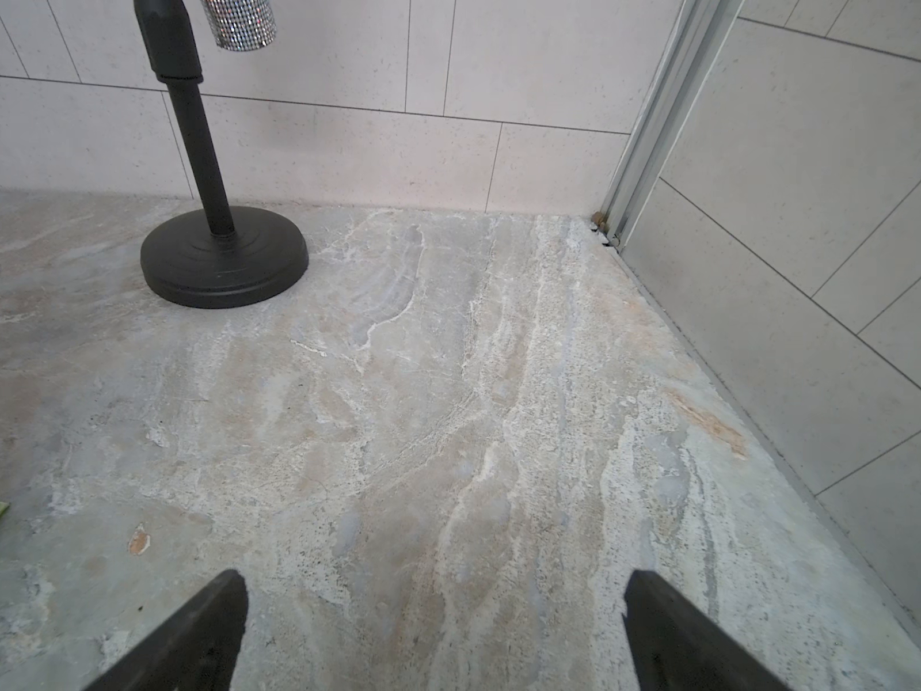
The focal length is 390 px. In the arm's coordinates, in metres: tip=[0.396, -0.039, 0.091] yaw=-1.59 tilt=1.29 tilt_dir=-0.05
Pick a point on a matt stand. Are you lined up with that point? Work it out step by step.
Matt stand: pixel (224, 264)
Going straight down, the gripper lands at: (417, 668)
Gap right in the image ≈ -0.149 m
Gap up in the image ≈ 0.214 m
Image right, in the arm's axes = (cos(yaw), sin(yaw)) = (cos(-1.59), sin(-1.59)) = (-0.019, -1.000)
Image up, in the arm's axes = (-sin(yaw), cos(yaw)) = (1.000, -0.019)
Move = gap right × image right + gap up × image up = -0.149 × (-0.019, -1.000) + 0.214 × (1.000, -0.019) = (0.217, 0.145) m
Target = tip + move = (0.396, -0.039) + (0.217, 0.145) = (0.613, 0.106) m
Length of the move = √(0.217² + 0.145²) = 0.261 m
Lined up (within 0.02 m)? 0.261 ≥ 0.02, so no
